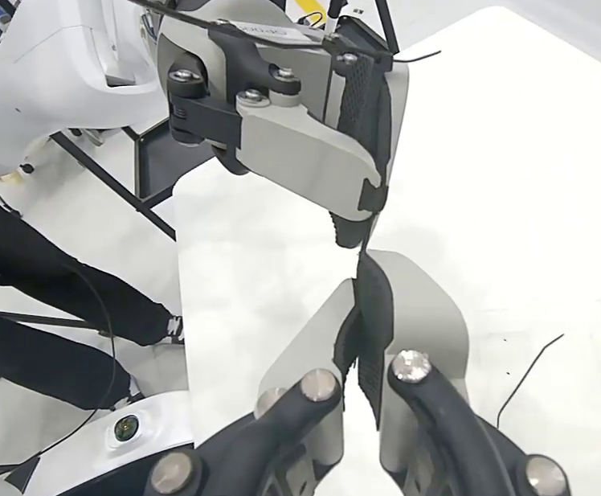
Measured in 3D, the distance from point (x=442, y=310) to point (x=541, y=338) is 26.4 cm.
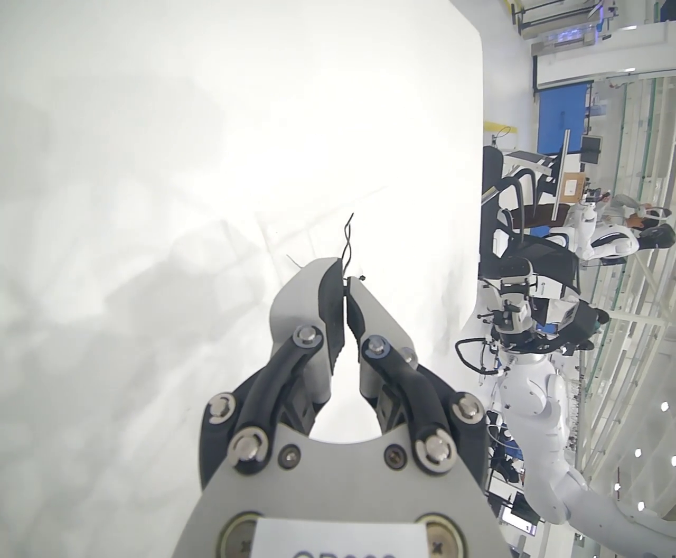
Measured in 3D, the distance from point (x=118, y=401) to point (x=225, y=243) is 9.4 cm.
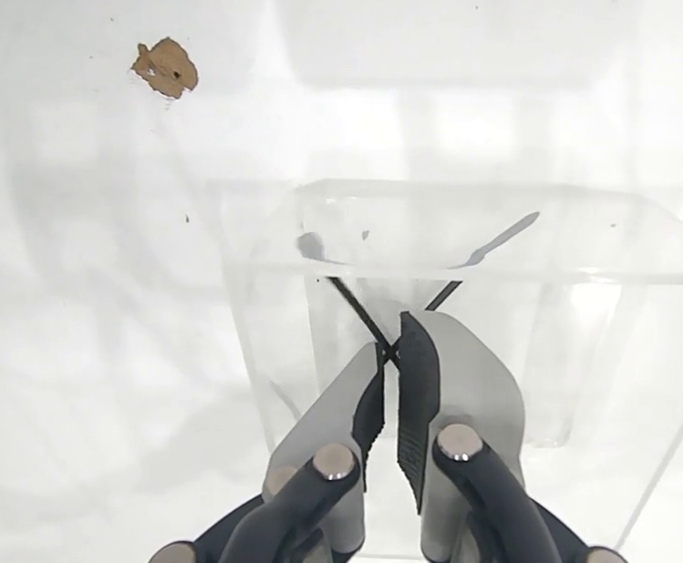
Measured in 3D, the distance from point (x=550, y=472) to point (x=357, y=401) is 10.2 cm.
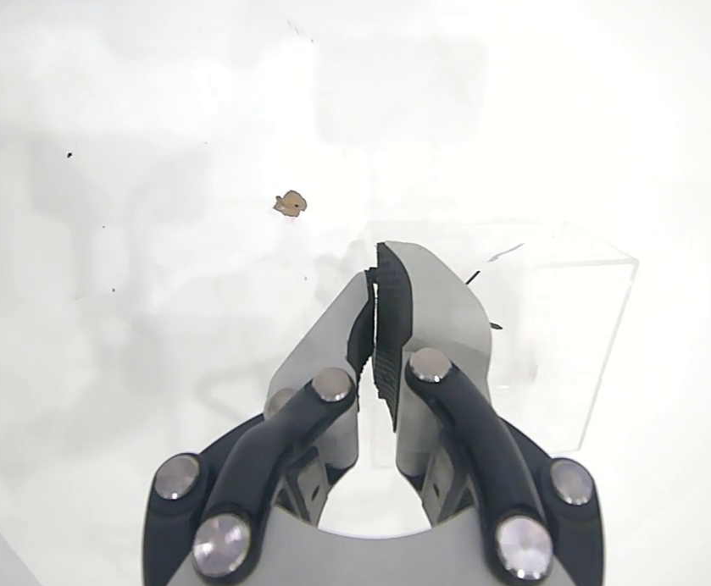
Measured in 3D, the distance from point (x=301, y=111) to point (x=463, y=101) is 6.9 cm.
